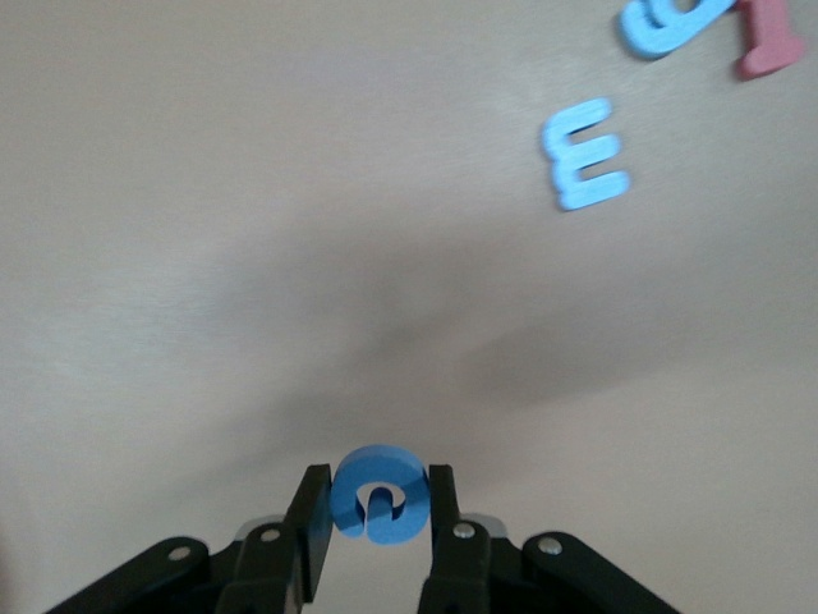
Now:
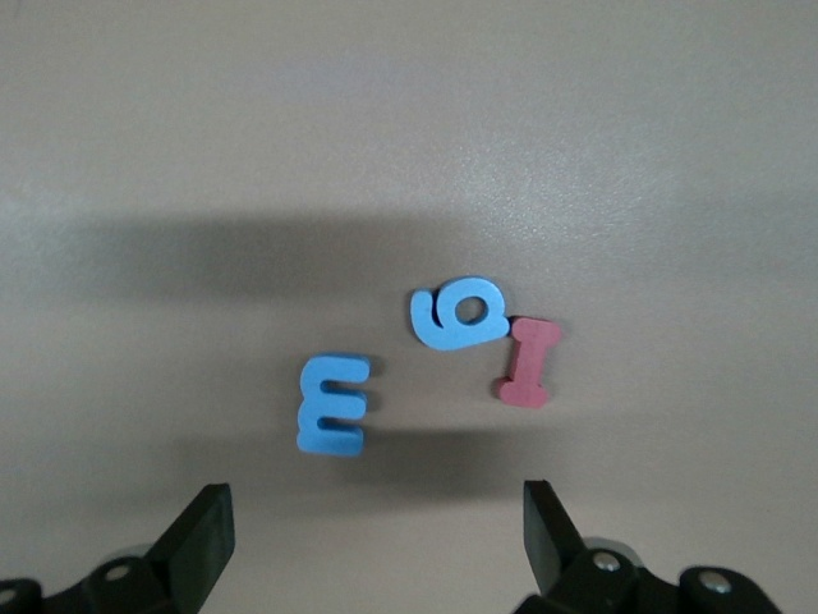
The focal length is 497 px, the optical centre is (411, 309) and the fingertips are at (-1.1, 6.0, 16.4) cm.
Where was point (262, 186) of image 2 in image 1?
out of view
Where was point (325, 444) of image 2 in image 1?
[591, 193]
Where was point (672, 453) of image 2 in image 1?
out of view
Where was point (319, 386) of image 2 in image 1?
[566, 140]
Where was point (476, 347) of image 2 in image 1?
[706, 31]
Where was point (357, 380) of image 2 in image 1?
[600, 118]
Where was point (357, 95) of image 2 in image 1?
out of view
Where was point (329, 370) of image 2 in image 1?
[569, 120]
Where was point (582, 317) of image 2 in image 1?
out of view
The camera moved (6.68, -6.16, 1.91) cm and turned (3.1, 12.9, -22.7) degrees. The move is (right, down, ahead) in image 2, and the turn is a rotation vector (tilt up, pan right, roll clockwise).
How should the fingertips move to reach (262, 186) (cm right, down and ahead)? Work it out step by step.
Same point in image 1: out of view, so can't triangulate
Estimated depth: about 17.5 cm
Right of the camera = (x - centre x) * depth / focal length = (262 - 411) * 17.5 / 497 = -5.2 cm
Down from the camera = (y - centre y) * depth / focal length = (186 - 309) * 17.5 / 497 = -4.3 cm
From the fingertips = (right, down, depth) - fingertips = (-5.2, -4.3, 17.5) - (-1.1, 6.0, 16.4) = (-4.1, -10.3, 1.1) cm
If I closed now, would that point be between the fingertips? no
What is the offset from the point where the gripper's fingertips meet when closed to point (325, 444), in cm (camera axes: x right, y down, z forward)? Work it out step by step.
Same point in image 1: (591, 193)
Lens distortion: small
Without the rotation = (591, 193) rotated by (-3.1, -12.9, 22.7) degrees = (497, 278)
Parallax in x = 497 - 325 = 172 px
Pixels from centre = 497 - 411 = 86 px
Depth = (focal length * move right - pixels from centre * move ahead) / parallax = (497 * 6.68 - 86 * 1.91) / 172 = (3319.96 - 164.26) / 172 = 3155.7 / 172 = 18.3 cm
Right of the camera = (x - centre x) * depth / focal length = (325 - 411) * 18.3 / 497 = -3.2 cm
Down from the camera = (y - centre y) * depth / focal length = (444 - 309) * 18.3 / 497 = 5.0 cm
From the fingertips = (right, down, depth) - fingertips = (-3.2, 5.0, 18.3) - (-1.1, 6.0, 16.4) = (-2.1, -1.0, 1.9) cm
If I closed now, would that point be between the fingertips? no
